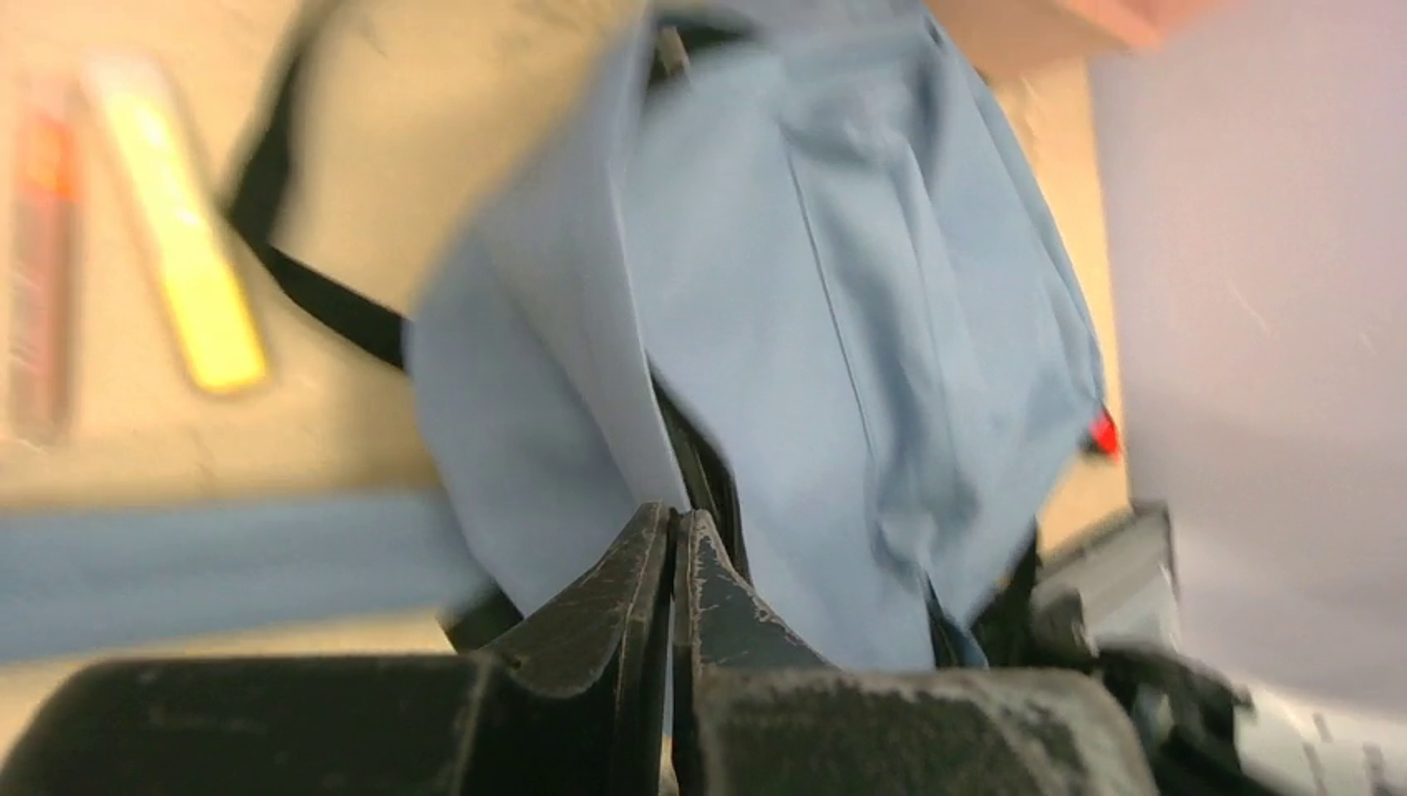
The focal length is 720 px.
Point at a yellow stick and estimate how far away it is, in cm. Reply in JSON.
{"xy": [185, 249], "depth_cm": 24.8}
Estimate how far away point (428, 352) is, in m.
0.220
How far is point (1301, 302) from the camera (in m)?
0.608
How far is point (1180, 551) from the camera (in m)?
0.725
